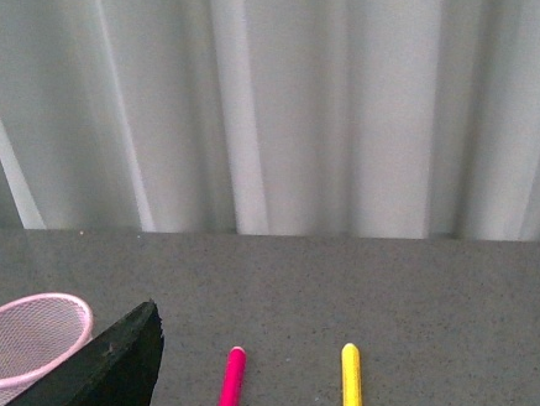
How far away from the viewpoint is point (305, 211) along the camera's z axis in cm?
65.5

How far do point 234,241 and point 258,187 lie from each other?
0.265ft

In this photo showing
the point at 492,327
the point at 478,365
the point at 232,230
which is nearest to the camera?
the point at 478,365

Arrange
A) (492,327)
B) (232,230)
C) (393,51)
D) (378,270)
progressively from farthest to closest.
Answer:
1. (232,230)
2. (378,270)
3. (393,51)
4. (492,327)

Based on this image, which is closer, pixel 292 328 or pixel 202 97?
pixel 292 328

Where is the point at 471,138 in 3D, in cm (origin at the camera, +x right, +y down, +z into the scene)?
(25.2, -8.1, 59.6)

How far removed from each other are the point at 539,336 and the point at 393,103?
0.291m

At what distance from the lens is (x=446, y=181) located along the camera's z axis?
625mm

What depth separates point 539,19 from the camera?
487 millimetres

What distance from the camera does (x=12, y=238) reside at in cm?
68.1

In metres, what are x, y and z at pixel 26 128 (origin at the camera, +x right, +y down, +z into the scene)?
(-0.295, -0.091, 0.627)

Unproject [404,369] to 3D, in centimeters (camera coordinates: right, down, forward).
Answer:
(12.2, 15.1, 43.5)

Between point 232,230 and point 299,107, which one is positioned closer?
point 299,107

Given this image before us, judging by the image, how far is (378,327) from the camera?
1.595 ft

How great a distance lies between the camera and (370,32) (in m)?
0.526

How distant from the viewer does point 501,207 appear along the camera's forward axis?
606 millimetres

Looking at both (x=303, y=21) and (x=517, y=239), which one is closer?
(x=303, y=21)

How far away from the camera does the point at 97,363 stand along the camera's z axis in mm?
80

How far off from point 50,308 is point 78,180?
1.084ft

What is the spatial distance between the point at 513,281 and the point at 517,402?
0.577 ft

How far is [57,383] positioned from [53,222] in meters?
0.676

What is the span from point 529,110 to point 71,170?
1.901 feet

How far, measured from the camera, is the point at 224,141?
0.630 metres
